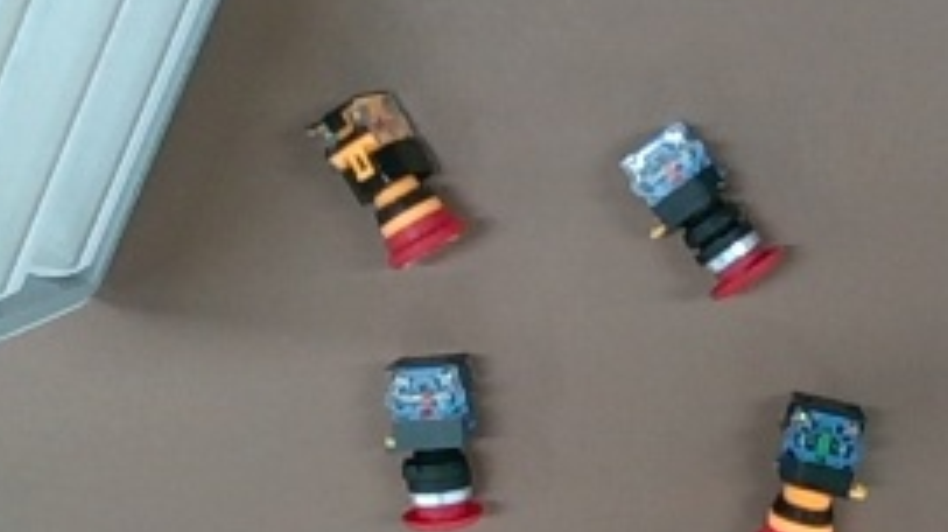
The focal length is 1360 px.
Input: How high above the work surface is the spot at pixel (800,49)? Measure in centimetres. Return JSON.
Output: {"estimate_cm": 0.0}
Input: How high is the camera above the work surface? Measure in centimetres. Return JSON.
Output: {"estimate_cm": 61.8}
